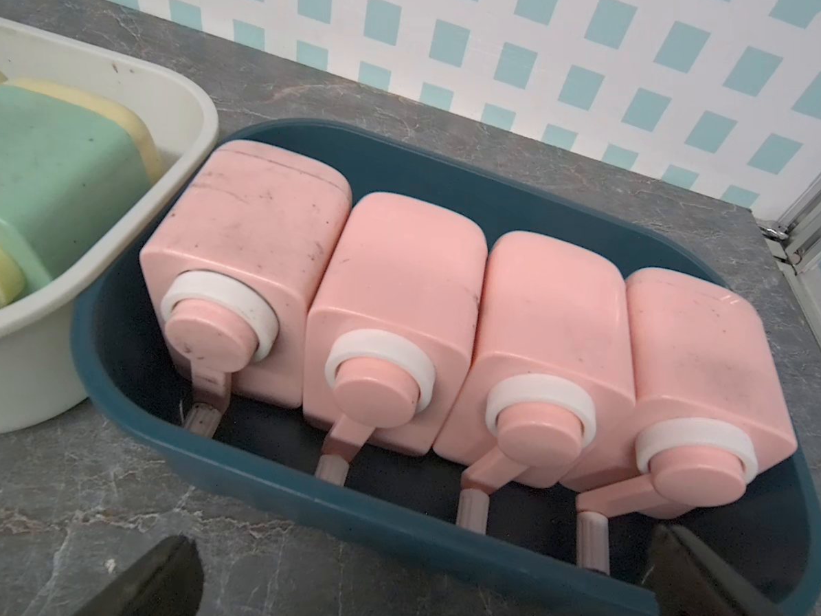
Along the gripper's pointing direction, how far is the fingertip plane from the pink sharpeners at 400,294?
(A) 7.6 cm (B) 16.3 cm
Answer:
A
